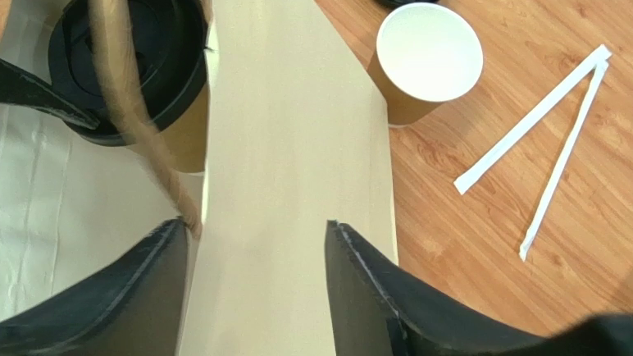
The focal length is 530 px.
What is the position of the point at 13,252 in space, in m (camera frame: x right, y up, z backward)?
(-0.144, -0.035, -0.237)

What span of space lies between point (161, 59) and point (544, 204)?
40.9 cm

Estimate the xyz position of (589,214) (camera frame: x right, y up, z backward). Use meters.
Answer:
(0.254, -0.034, -0.527)

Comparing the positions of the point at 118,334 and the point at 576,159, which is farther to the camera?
the point at 576,159

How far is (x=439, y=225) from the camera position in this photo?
49.3 centimetres

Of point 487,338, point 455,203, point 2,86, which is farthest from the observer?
point 455,203

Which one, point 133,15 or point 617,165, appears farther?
point 617,165

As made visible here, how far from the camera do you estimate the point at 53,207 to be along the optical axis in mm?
256

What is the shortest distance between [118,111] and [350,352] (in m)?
0.163

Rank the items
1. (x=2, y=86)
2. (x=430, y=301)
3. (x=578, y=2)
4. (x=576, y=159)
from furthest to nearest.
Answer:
1. (x=578, y=2)
2. (x=576, y=159)
3. (x=2, y=86)
4. (x=430, y=301)

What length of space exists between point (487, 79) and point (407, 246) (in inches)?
7.67

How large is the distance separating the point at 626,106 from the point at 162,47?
0.514 meters

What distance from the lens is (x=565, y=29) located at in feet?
1.925

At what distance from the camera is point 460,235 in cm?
49.4

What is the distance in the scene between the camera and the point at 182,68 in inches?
9.16

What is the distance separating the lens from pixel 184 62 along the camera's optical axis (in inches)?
9.17

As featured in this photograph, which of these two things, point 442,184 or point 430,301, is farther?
point 442,184

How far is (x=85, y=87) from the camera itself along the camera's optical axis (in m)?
0.235

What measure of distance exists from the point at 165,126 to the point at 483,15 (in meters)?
0.437

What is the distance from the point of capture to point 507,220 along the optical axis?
50.8 centimetres

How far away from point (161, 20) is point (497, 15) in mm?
439

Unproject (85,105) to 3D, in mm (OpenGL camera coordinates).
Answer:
(-106, 33, -232)

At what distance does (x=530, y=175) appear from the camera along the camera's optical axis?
527 millimetres
